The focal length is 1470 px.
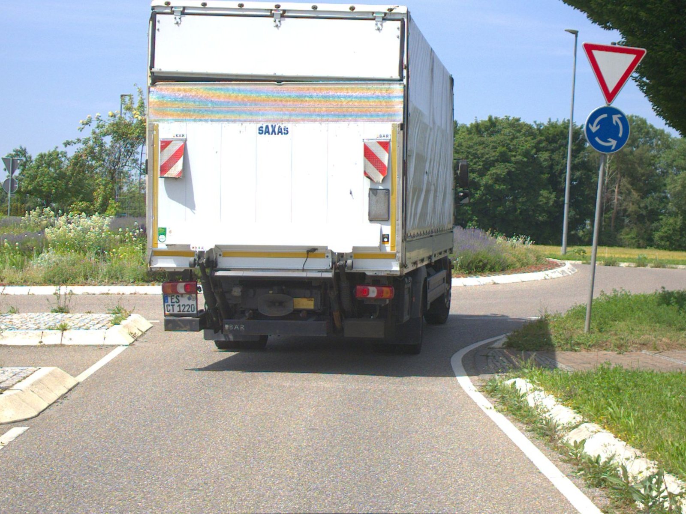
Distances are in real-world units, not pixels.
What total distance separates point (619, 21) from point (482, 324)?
192 inches

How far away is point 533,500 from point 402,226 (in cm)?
583

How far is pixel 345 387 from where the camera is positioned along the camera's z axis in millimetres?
13520

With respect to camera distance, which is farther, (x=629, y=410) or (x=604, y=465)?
(x=629, y=410)

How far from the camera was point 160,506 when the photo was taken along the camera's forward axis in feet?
25.6

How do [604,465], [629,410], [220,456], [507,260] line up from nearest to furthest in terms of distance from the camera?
[604,465], [220,456], [629,410], [507,260]

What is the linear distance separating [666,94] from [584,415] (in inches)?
401

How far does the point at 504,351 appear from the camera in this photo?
1751cm

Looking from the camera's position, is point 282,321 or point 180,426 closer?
point 180,426

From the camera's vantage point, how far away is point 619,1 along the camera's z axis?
19.0 meters

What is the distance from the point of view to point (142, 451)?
32.4 ft

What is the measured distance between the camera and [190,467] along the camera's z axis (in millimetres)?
9006

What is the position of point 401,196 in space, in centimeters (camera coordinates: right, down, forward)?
(54, -55, 1351)

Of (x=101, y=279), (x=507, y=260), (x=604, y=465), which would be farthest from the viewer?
(x=507, y=260)

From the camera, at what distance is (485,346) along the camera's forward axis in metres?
18.2

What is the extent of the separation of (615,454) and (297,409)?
330cm

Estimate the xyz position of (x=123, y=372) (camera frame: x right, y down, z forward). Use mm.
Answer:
(-2183, 1139, 14609)

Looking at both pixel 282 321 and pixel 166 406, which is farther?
pixel 282 321

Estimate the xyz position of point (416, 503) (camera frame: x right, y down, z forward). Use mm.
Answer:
(396, 1324, 7954)

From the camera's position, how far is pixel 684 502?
7.41 m

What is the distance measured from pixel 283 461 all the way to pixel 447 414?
2664 mm

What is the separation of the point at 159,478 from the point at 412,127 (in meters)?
5.89

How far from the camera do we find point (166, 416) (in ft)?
37.7
